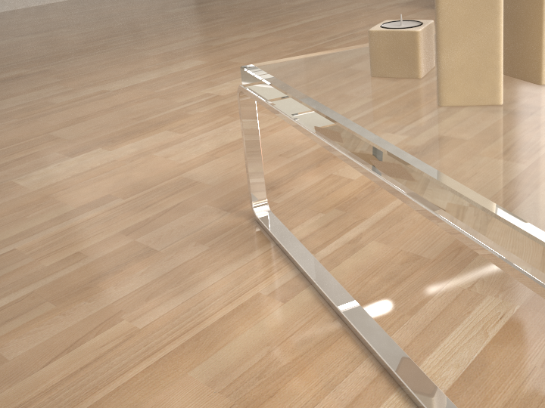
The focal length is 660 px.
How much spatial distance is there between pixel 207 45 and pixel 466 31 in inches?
71.2

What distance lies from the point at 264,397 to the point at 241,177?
57 cm

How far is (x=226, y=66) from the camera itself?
2027mm

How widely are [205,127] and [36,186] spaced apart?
39cm

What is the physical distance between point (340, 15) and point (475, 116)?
7.06 feet

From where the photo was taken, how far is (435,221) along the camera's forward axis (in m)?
0.53

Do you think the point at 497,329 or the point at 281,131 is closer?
the point at 497,329

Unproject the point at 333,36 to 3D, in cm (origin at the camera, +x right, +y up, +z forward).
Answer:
(21, 59, 229)

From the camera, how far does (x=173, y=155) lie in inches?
53.3

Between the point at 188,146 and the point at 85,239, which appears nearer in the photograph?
the point at 85,239

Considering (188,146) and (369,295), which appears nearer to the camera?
(369,295)

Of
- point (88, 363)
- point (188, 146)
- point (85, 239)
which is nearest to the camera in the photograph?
point (88, 363)

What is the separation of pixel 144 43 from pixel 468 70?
6.66ft

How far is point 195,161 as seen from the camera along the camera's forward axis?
1.31 meters

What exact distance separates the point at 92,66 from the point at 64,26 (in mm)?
1005

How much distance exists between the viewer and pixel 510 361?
2.29 ft

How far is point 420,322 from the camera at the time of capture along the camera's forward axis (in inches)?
30.4

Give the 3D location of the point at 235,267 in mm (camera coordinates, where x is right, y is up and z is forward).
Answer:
(-50, -84, 930)

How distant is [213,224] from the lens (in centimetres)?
106

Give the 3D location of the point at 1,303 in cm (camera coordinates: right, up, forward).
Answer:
(-35, -13, 92)

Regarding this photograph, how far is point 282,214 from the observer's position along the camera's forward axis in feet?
3.48

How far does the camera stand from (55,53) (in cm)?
249

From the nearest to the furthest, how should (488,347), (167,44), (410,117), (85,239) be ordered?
(410,117)
(488,347)
(85,239)
(167,44)
